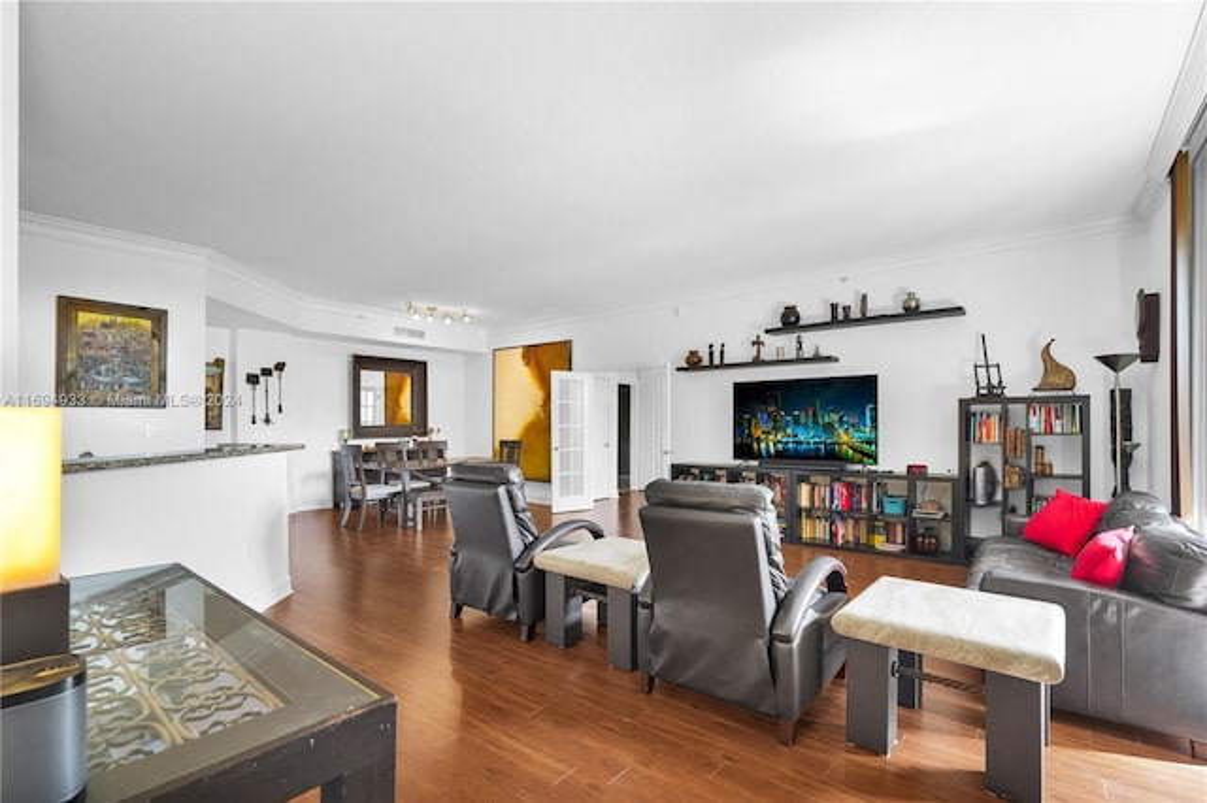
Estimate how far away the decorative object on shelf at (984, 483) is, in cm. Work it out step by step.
Edge pixels: (982, 460), (984, 506)
True size ≈ 39.9 cm
Size in pixels = √((984 − 982)² + (506 − 460)²) = 46 px
Focal length ≈ 600 px
Depth = focal length × true size / size in pixels = 600 × 39.9 / 46 = 520.4 cm
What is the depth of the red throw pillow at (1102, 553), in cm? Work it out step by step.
Edge pixels: (1124, 527), (1107, 588)
True size ≈ 27.5 cm
Size in pixels = √((1124 − 1107)² + (588 − 527)²) = 63 px
Depth = focal length × true size / size in pixels = 600 × 27.5 / 63 = 261.9 cm
